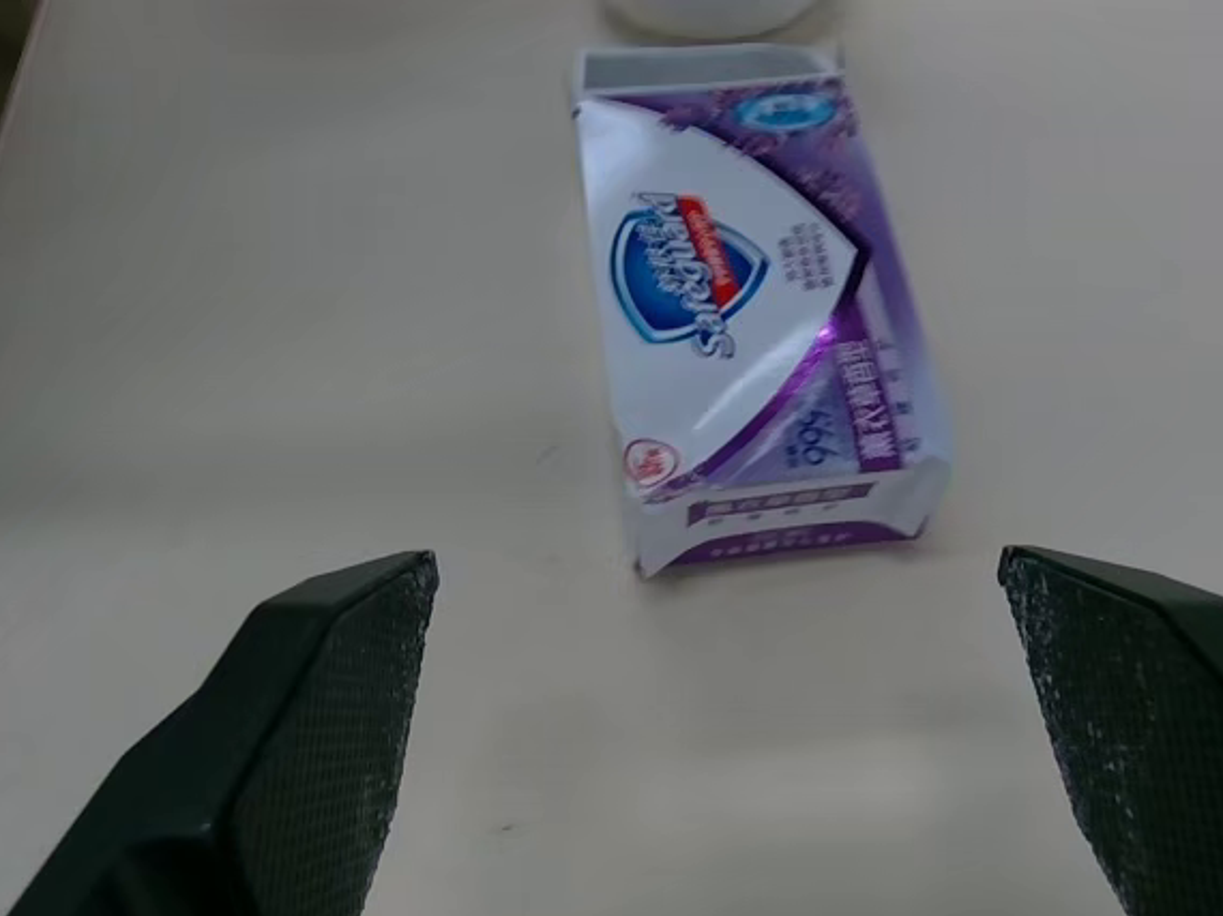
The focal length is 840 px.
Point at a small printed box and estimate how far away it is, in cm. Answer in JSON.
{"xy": [779, 419], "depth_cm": 14.8}
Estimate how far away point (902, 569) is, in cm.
16.4
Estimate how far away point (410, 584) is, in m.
0.095
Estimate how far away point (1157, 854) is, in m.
0.073
